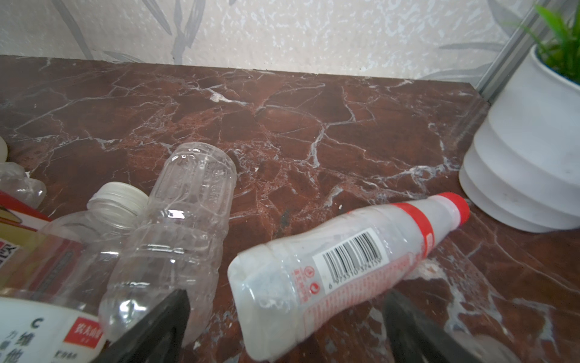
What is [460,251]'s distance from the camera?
0.599ft

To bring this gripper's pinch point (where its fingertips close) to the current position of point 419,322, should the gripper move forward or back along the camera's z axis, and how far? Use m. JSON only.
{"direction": "back", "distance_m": 0.024}

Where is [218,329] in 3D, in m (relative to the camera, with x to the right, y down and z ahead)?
(-0.047, 0.099, 0.148)

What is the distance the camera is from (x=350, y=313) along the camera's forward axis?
0.154 metres

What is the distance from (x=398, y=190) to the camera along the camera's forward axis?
223 millimetres

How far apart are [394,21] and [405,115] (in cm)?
15.8

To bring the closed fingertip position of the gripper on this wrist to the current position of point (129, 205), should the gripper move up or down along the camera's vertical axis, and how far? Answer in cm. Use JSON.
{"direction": "up", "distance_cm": 3.3}

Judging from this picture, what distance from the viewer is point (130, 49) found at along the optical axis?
1.378 feet

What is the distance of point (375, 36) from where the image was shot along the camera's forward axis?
0.356 m

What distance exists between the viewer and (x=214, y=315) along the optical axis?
152 millimetres

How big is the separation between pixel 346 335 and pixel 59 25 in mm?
683

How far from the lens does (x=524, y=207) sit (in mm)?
173

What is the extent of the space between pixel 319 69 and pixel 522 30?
1.033 feet

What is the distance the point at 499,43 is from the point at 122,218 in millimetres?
575

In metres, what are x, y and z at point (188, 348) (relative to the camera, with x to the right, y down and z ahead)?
(-0.065, 0.107, 0.141)

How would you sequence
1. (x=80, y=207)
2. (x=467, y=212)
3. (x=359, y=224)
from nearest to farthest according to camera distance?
(x=359, y=224) → (x=467, y=212) → (x=80, y=207)

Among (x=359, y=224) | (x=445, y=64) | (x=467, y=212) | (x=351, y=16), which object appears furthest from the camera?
(x=445, y=64)

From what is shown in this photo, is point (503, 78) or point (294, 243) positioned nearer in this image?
point (294, 243)

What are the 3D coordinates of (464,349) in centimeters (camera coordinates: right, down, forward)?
(5.4, 4.7, 6.1)

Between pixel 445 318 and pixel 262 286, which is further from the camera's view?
pixel 445 318

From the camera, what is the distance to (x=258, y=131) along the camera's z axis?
282 mm

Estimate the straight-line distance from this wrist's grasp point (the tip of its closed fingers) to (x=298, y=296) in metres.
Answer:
0.014

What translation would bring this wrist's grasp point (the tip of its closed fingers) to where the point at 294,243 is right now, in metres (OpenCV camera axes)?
(0.007, -0.016, 0.029)

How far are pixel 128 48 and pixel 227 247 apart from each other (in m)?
0.474

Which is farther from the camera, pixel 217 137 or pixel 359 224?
pixel 217 137

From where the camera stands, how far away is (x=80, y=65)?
404 mm

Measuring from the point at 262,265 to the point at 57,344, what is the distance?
0.357ft
